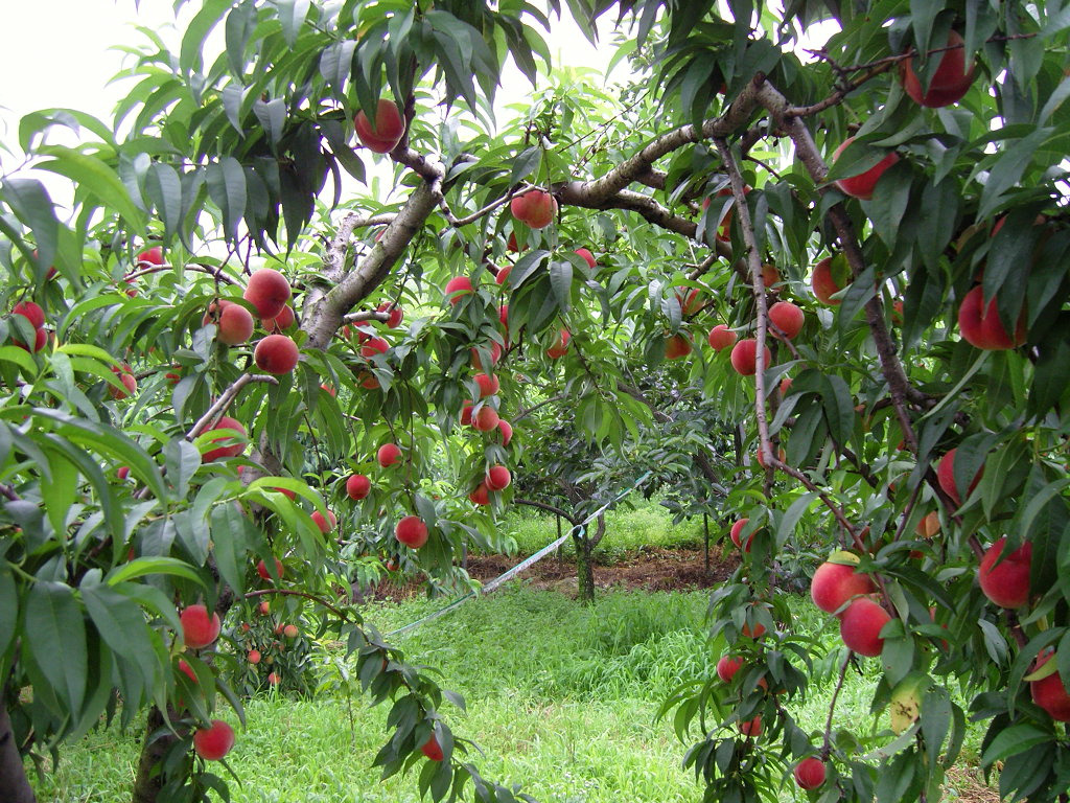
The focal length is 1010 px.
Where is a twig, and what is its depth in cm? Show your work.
Location: (762, 337)
Edge pixels: (717, 137), (861, 548)
Span in the image = √((861 − 717)² + (548 − 137)²) = 435 px
Physical span ≈ 60.2 cm
Distance = focal length × physical span ÷ span in the image = 1010 × 60.2 ÷ 435 = 139.8 cm
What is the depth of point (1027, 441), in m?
1.314
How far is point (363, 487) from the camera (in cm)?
181.9
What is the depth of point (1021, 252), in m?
1.260
